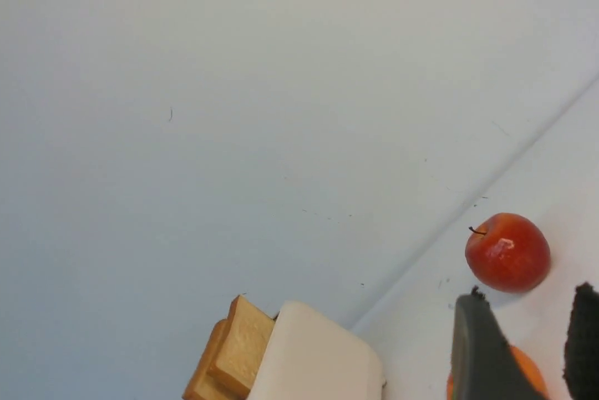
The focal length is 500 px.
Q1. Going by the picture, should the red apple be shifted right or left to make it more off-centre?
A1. Right

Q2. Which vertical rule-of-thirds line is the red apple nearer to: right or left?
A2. Right

